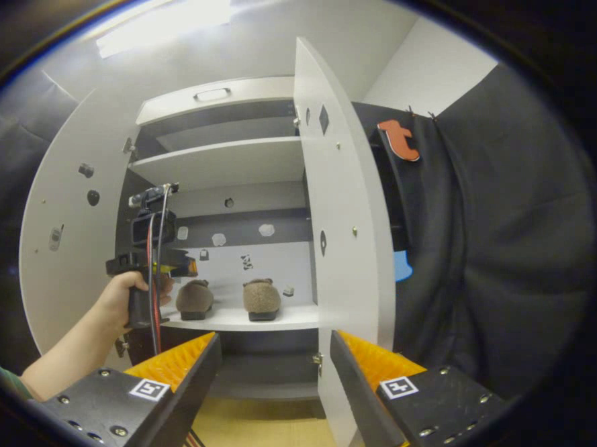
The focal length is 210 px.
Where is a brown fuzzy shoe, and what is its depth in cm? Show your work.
Location: (260, 292)
Edges: (243, 301), (280, 298)
Size in pixels = sqrt((280 - 243)**2 + (301 - 298)**2) = 37 px
Actual size ~ 7.5 cm
Distance = focal length * actual size / size in pixels = 210 * 7.5 / 37 = 42.6 cm
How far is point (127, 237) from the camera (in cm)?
49.0
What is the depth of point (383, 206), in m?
0.146
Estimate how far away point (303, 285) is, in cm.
67.5
